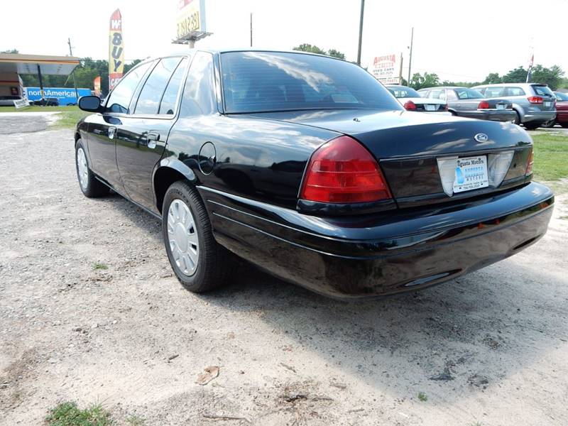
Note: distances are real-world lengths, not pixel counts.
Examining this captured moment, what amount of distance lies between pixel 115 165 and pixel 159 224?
2.48ft

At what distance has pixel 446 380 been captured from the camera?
6.55 feet

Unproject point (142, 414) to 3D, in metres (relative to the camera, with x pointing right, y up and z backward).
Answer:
(-0.58, -0.83, -1.79)

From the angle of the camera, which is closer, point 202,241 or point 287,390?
point 287,390

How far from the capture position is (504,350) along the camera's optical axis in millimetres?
2225

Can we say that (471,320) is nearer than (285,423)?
No

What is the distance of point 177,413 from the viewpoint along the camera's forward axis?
1792mm

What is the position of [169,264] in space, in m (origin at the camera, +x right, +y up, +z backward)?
(-0.88, -0.40, -3.36)

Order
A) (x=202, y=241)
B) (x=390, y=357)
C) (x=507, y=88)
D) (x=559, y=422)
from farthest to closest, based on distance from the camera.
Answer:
(x=507, y=88)
(x=202, y=241)
(x=390, y=357)
(x=559, y=422)

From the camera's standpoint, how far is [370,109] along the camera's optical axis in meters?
2.79

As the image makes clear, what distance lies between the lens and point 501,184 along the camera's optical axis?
2.39 metres

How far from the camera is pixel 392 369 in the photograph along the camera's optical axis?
2.08 meters

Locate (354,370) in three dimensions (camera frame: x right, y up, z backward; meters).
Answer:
(0.34, -0.75, -2.08)

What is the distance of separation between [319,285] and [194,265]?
3.63 ft

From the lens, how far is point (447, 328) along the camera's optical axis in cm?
244

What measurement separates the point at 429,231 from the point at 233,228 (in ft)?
3.27

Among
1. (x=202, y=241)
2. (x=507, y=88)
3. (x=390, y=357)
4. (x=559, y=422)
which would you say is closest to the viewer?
(x=559, y=422)

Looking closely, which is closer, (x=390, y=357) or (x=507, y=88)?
(x=390, y=357)

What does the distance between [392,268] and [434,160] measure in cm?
56

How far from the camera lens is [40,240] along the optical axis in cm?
382

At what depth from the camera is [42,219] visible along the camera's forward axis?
445 cm

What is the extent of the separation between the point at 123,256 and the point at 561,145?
10.4m

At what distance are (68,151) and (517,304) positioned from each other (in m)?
9.44
